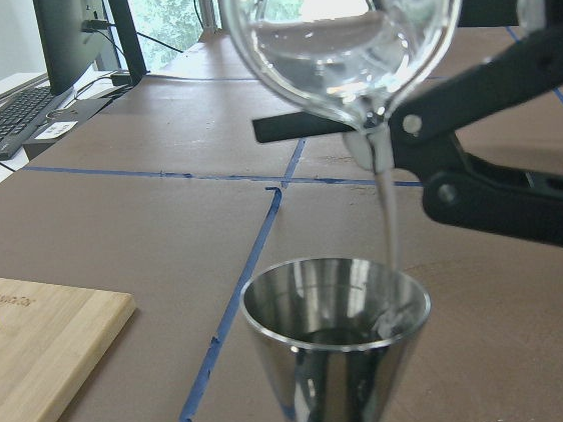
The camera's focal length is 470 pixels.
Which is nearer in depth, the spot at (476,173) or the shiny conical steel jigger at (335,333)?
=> The spot at (476,173)
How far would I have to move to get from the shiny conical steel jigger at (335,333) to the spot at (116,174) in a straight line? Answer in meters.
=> 0.535 meters
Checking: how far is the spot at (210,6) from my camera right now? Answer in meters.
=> 1.252 meters
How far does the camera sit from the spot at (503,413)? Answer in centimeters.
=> 31.1 centimeters
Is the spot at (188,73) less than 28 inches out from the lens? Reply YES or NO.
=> NO
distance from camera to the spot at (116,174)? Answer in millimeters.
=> 653 millimeters
